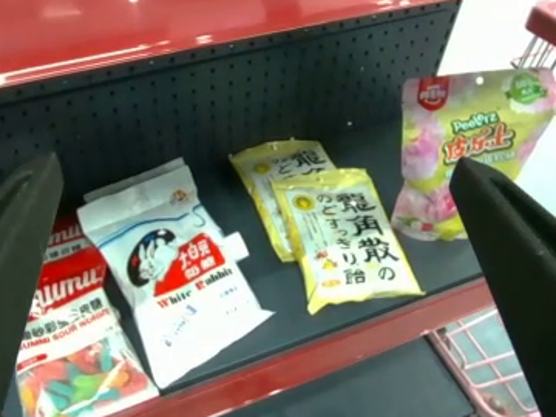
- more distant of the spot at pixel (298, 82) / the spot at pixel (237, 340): the spot at pixel (298, 82)
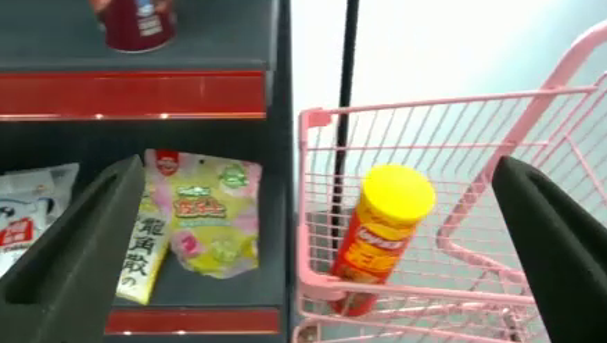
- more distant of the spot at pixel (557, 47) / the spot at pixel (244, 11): the spot at pixel (557, 47)
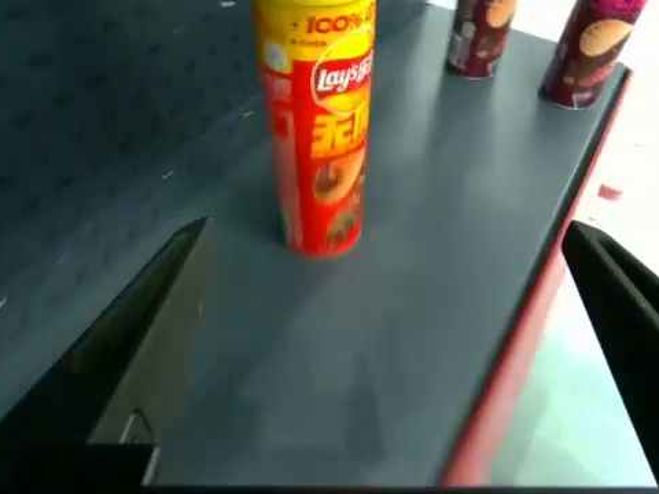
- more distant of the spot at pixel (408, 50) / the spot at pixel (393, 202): the spot at pixel (408, 50)
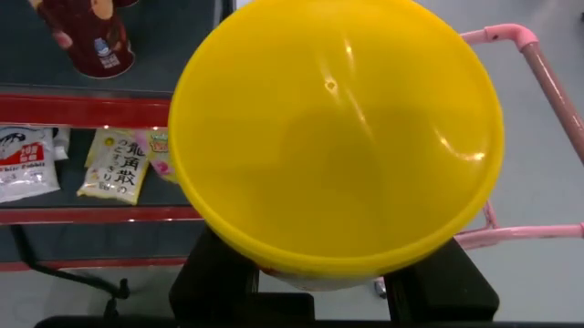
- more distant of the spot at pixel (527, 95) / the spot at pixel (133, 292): the spot at pixel (527, 95)
